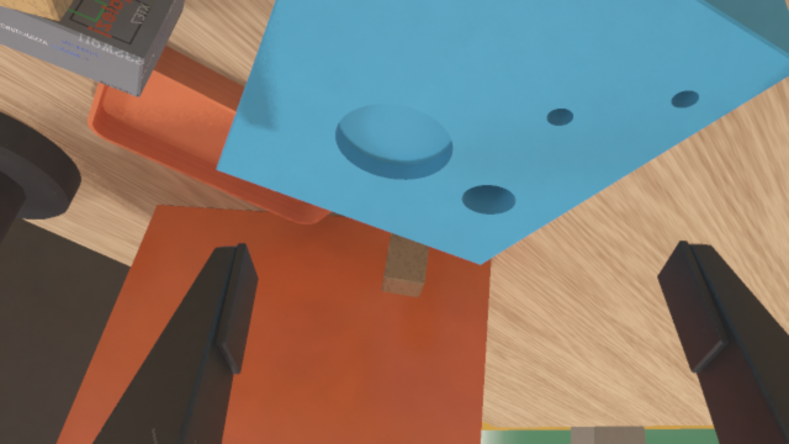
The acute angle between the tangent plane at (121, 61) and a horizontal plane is 1 degree.
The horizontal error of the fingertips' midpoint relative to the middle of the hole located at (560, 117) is 28 millimetres.
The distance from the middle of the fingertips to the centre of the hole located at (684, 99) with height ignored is 51 millimetres.
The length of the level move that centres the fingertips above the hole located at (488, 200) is 16 millimetres.
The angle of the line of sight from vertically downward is 60 degrees.
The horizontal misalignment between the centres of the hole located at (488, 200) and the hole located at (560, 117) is 37 millimetres.
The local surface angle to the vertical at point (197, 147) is 90 degrees.
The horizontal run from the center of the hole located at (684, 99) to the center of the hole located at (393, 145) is 65 millimetres.
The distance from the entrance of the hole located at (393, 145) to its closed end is 5 millimetres.
